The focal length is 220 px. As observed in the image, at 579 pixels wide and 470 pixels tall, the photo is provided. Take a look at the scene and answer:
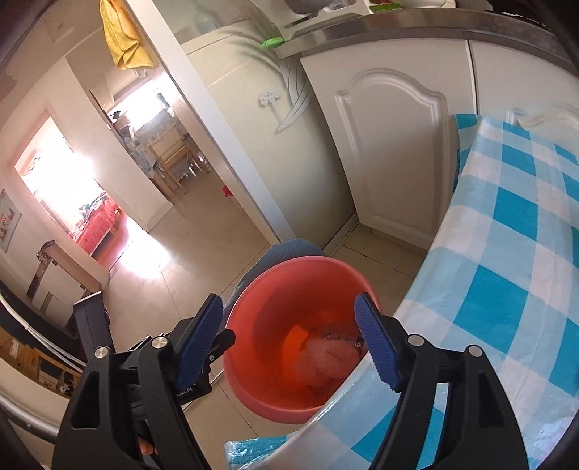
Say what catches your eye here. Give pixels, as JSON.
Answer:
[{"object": "checked tablecloth", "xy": [524, 260]}]

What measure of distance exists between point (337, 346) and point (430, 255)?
0.305 meters

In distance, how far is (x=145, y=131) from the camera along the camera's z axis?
1.633m

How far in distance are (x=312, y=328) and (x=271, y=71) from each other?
0.664 meters

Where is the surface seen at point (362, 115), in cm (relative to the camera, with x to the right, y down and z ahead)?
(17.1, -29.8, 45.9)

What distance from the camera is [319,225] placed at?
844 millimetres

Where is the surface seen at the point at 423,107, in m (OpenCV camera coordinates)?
(0.262, -0.261, 0.326)

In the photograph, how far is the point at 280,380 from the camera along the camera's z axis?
0.332 meters

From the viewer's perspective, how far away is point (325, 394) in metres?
0.337

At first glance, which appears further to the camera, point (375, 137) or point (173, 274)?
point (173, 274)

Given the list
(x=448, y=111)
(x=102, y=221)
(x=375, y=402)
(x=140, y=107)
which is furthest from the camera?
(x=102, y=221)

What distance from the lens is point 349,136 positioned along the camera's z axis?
0.545 metres

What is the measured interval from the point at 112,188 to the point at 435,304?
2508 millimetres

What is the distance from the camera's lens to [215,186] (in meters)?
1.963

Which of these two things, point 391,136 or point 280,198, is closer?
point 391,136

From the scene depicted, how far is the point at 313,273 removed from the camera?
0.330m

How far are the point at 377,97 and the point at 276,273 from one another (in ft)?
1.379

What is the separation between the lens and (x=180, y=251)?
4.963 feet
